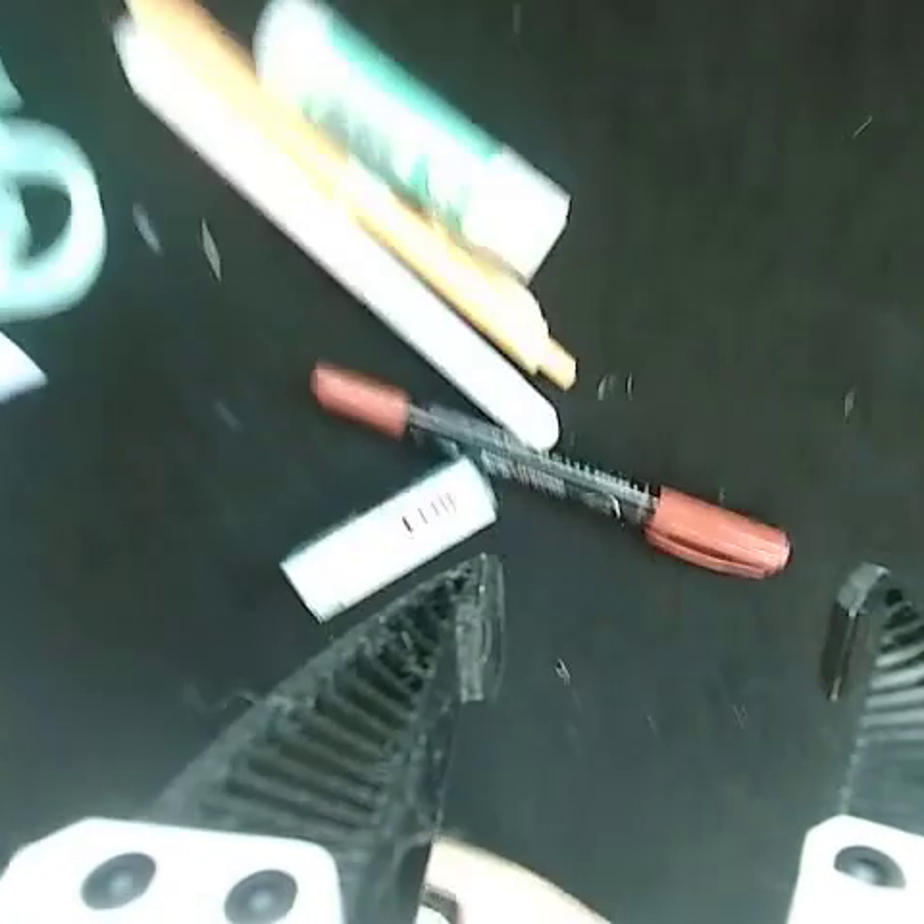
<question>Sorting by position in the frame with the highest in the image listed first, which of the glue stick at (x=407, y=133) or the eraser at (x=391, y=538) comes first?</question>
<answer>the glue stick</answer>
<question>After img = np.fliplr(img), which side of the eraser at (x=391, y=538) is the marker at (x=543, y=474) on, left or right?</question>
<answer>left</answer>
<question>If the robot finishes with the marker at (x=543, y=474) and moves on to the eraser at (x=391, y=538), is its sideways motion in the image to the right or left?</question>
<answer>left</answer>
